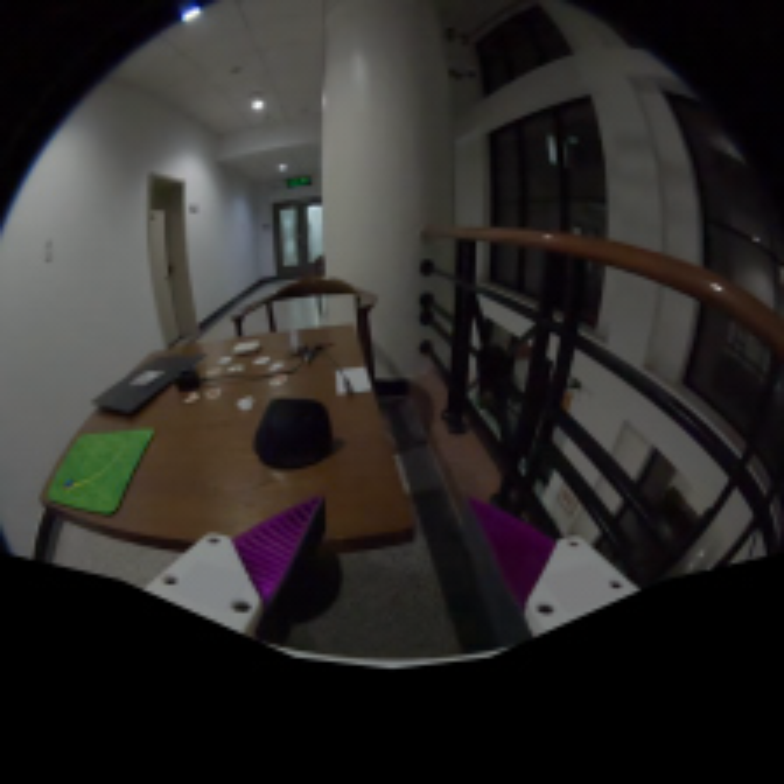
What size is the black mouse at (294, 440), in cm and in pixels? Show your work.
True size ≈ 8.4 cm
Edge pixels: (294, 400), (294, 467)
Size in pixels = 467 − 400 = 67 px
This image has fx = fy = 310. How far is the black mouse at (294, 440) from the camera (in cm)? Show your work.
Depth = focal length × true size / size in pixels = 310 × 8.4 / 67 = 38.9 cm
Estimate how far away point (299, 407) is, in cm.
37.4
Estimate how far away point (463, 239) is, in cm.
100.9
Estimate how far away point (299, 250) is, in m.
6.056
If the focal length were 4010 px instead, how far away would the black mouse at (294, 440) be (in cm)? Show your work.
Depth = focal length × true size / size in pixels = 4010 × 8.4 / 67 = 502.7 cm
